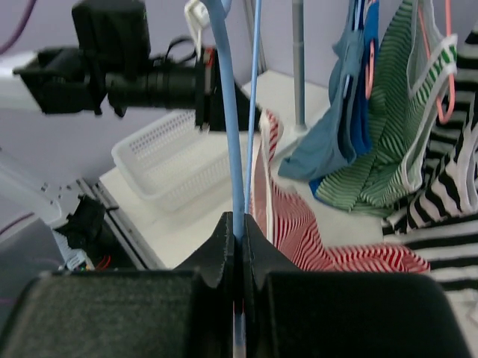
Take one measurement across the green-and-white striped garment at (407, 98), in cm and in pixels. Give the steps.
Real span ≈ 33.0 cm
Edge pixels: (359, 210), (436, 32)
Span in the image = √((436 − 359)² + (210 − 32)²) = 194 px
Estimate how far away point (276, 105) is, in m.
0.951
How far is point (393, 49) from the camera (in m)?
0.518
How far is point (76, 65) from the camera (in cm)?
31.7
